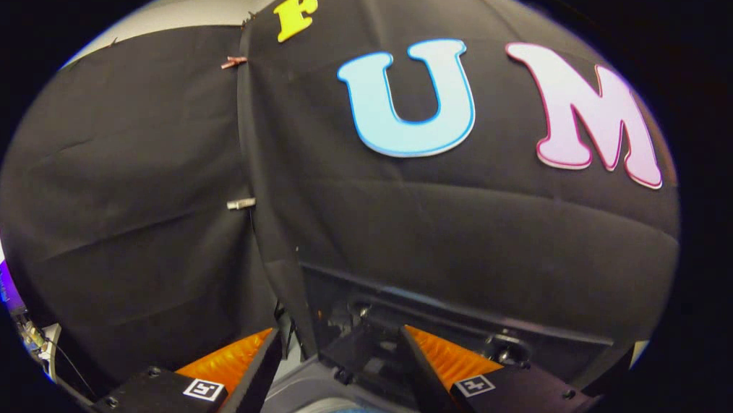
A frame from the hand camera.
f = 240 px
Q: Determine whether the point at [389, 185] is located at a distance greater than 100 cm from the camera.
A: No
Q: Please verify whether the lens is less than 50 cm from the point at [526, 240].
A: Yes
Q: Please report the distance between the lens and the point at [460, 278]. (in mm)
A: Roughly 473 mm
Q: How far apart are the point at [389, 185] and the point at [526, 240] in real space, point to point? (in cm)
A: Roughly 32.6 cm
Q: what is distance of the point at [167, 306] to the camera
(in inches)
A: Roughly 21.4 in
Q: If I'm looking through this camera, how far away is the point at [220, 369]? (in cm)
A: Roughly 6.8 cm
